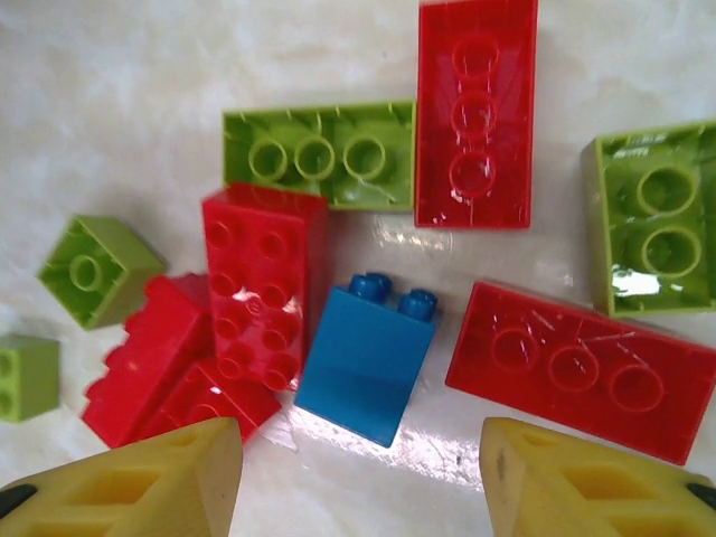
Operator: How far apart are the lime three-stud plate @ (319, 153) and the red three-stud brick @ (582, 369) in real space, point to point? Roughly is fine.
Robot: 4 in
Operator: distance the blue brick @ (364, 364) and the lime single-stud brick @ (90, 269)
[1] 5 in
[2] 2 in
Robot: [1] 5 in
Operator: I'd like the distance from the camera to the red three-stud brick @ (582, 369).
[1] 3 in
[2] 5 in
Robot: [2] 5 in
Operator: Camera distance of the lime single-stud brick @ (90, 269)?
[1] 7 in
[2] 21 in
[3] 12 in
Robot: [1] 7 in
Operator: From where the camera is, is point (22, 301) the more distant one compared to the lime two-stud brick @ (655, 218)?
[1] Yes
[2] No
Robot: [1] Yes
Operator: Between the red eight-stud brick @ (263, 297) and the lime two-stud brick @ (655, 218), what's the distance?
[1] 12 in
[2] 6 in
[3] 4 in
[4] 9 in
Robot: [3] 4 in
